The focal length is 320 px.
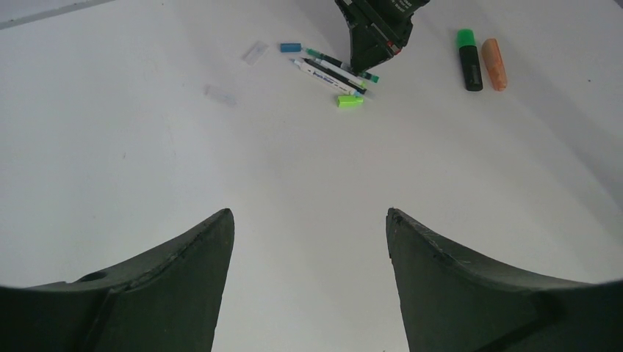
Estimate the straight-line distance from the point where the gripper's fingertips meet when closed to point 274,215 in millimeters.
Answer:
247

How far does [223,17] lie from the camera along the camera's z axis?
18.84 inches

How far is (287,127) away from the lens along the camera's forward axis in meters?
0.430

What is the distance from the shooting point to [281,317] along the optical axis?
354 millimetres

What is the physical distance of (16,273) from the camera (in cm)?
34.5

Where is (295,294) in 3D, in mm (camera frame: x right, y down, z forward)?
(-20, 136, 363)

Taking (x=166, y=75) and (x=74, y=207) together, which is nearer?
(x=74, y=207)

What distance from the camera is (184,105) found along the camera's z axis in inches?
16.76

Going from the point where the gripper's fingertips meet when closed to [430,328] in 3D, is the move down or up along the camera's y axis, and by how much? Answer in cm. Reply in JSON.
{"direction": "down", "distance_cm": 2.8}

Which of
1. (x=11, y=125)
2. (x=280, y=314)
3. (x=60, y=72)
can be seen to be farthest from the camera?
(x=60, y=72)

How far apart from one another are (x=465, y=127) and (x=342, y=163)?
192 millimetres

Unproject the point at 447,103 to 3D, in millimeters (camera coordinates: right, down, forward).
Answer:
(199, -109, 466)

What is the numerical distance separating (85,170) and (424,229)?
0.423 m

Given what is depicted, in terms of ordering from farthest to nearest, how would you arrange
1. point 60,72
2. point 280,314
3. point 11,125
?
point 60,72 > point 11,125 > point 280,314

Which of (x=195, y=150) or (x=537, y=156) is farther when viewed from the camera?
(x=537, y=156)

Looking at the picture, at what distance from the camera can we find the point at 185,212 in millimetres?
382

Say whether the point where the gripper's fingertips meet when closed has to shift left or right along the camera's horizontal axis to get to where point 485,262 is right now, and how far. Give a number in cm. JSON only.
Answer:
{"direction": "right", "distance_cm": 4.7}

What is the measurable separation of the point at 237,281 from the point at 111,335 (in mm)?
319

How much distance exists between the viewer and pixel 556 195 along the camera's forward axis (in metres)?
0.434

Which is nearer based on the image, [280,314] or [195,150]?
[280,314]

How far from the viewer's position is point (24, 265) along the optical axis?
1.142ft

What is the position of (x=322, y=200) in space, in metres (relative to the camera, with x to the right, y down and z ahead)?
(0.011, 0.030, 0.402)

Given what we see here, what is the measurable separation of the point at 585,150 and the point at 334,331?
0.447 meters

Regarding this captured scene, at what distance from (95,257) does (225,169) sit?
0.579 feet

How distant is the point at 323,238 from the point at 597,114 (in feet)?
1.546

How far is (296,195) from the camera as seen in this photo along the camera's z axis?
0.401 metres

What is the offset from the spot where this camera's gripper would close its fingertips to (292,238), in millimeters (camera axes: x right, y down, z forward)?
(-24, 57, 234)
